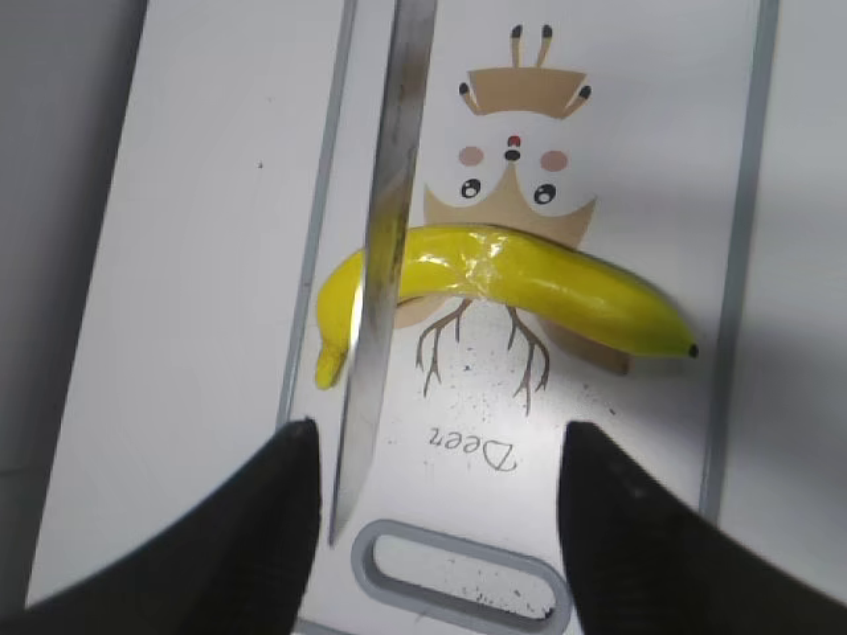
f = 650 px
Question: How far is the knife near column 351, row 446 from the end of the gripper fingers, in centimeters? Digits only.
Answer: 23.0

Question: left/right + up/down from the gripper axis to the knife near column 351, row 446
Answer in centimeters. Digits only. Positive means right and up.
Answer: (-4.3, -12.0)

